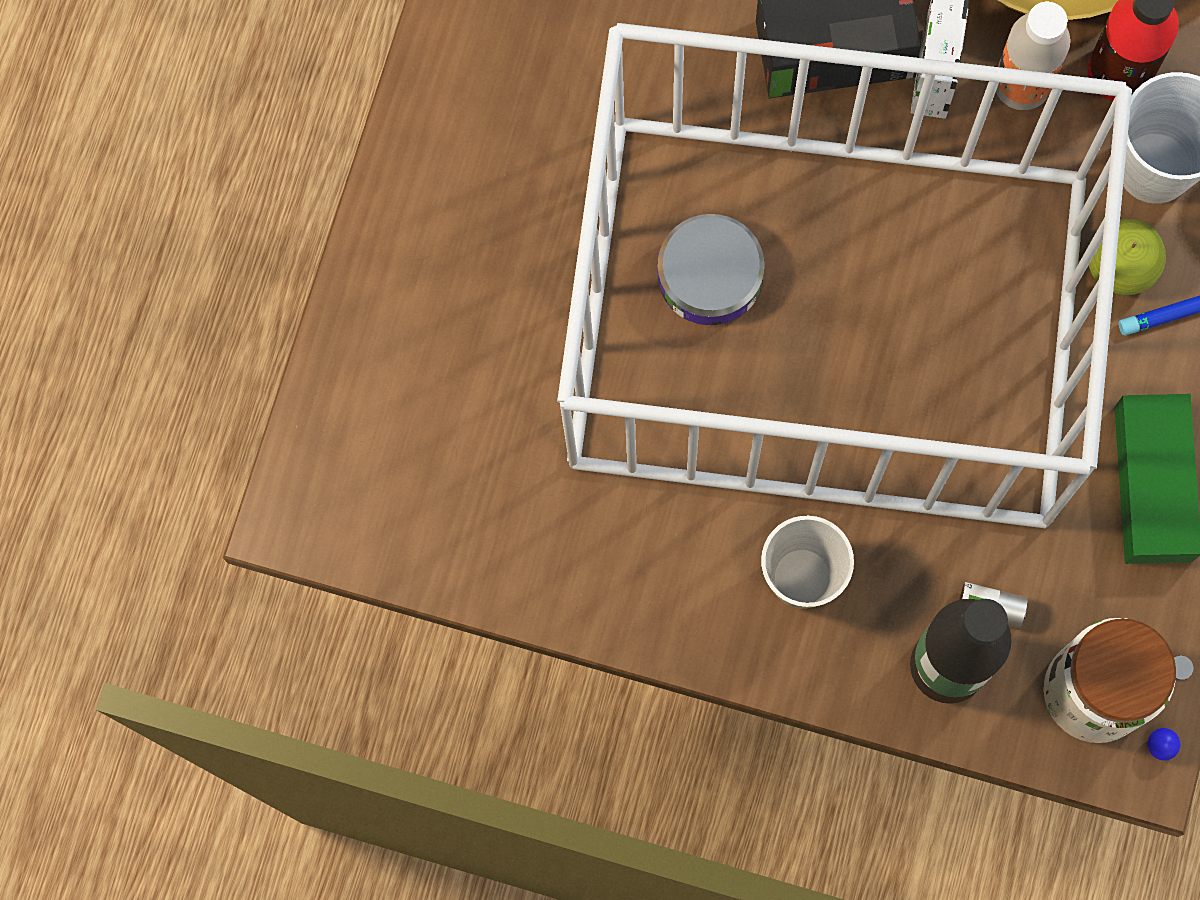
The estimated distance from the bottle at (961,650) to the cup at (1163,138) is 51 centimetres.
The 3D distance between the spot at (1090,647) and the jar at (1110,680) comes to 3 centimetres.
The distance from the camera to the bottle at (961,650) is 182 centimetres.
Looking through the camera, the cup at (1163,138) is about 208 centimetres away.
From the viewpoint of this photo, the jar at (1110,680) is 186 centimetres away.
Relative to the camera, the spot at (1059,814) is deeper than the spot at (1076,227) by 81 centimetres.
